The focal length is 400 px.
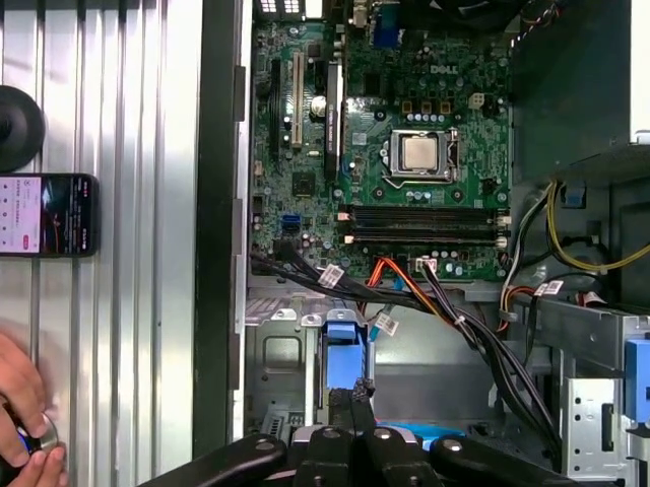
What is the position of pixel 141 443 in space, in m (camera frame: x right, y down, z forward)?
(-0.180, 0.192, 0.390)

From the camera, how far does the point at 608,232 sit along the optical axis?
0.395m

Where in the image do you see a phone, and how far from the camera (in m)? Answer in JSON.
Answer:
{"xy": [51, 213], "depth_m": 0.378}

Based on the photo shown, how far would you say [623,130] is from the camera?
25.0cm

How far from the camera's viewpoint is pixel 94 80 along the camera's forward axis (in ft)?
1.293

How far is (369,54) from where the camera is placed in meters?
0.384

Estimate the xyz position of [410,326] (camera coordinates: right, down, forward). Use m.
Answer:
(0.085, 0.077, 0.398)

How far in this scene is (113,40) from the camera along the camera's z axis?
1.294 ft

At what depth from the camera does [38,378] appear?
1.247 ft

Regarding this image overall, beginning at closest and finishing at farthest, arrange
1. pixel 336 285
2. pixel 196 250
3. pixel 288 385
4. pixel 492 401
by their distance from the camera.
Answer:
pixel 196 250, pixel 336 285, pixel 492 401, pixel 288 385

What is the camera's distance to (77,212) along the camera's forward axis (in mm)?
378

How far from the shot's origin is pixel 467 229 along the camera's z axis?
14.74 inches

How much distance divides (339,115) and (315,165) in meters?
0.075

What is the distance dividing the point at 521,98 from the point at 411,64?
0.110 m

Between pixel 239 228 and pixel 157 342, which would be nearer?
pixel 239 228

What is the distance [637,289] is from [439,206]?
0.636ft

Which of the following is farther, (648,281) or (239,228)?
(648,281)

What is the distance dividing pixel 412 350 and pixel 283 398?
0.135 meters
